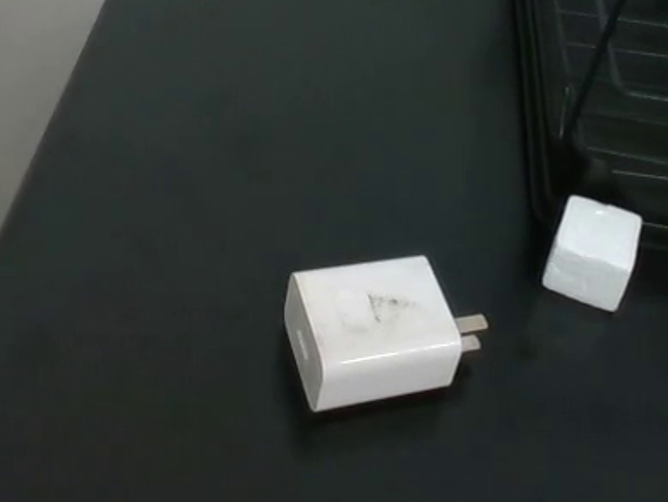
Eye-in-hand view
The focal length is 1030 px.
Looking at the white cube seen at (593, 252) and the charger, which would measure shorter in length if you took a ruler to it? the white cube
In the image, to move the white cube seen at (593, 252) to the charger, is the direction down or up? down
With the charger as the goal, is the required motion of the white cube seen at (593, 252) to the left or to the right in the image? left
